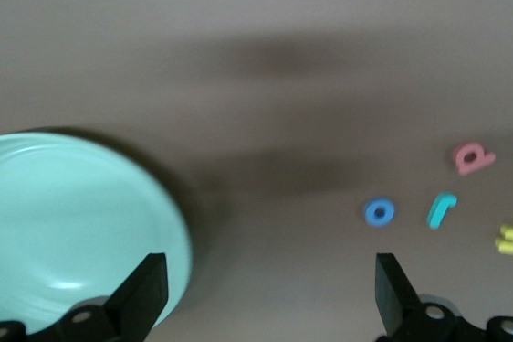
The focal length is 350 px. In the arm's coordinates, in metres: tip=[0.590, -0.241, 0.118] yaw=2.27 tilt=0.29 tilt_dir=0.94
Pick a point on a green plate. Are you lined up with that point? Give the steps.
Green plate: at (84, 213)
Where the gripper would land: (270, 148)
Gap right in the image ≈ -0.151 m
Gap up in the image ≈ -0.046 m
Image right, in the arm's axes = (cos(yaw), sin(yaw)) = (cos(2.27), sin(2.27)) = (-0.644, 0.765)
Image up, in the arm's axes = (-sin(yaw), cos(yaw)) = (-0.765, -0.644)
Move = gap right × image right + gap up × image up = -0.151 × (-0.644, 0.765) + (-0.046) × (-0.765, -0.644) = (0.132, -0.086) m
New position = tip + move = (0.590, -0.241) + (0.132, -0.086) = (0.722, -0.327) m
Distance to move = √(0.132² + (-0.086)²) = 0.158 m
Lined up (within 0.02 m)? 0.158 ≥ 0.02, so no
